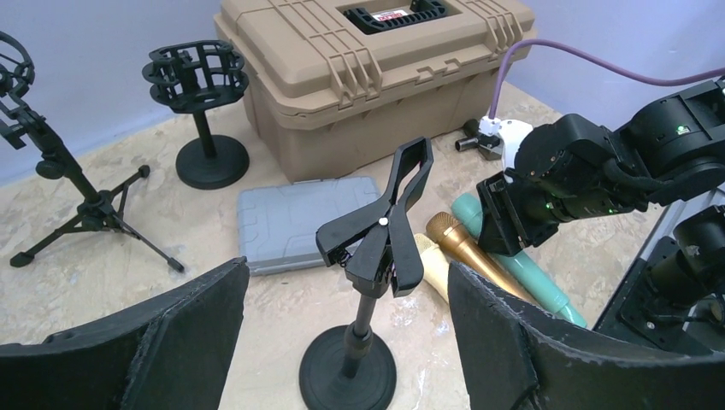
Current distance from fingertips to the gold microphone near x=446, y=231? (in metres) Distance is 0.372 m.
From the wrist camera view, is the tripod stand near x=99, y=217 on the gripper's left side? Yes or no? Yes.
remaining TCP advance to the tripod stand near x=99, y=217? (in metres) Something like 0.207 m.
